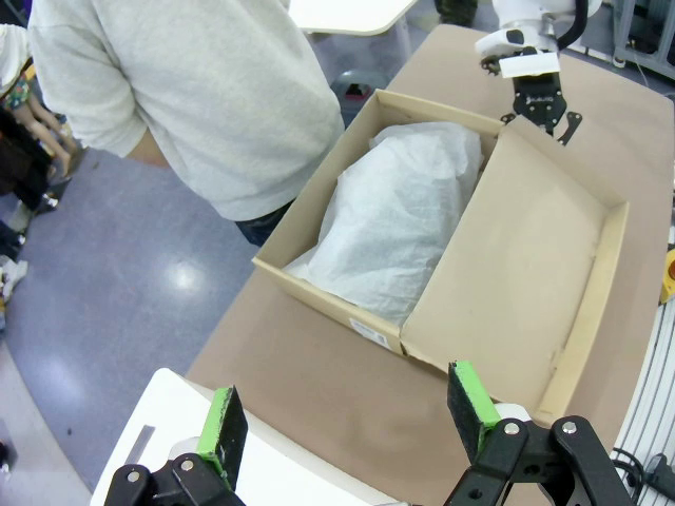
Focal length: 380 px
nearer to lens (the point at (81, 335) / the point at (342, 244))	The point at (342, 244)
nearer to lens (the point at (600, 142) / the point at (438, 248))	The point at (438, 248)
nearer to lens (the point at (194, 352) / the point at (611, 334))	The point at (611, 334)
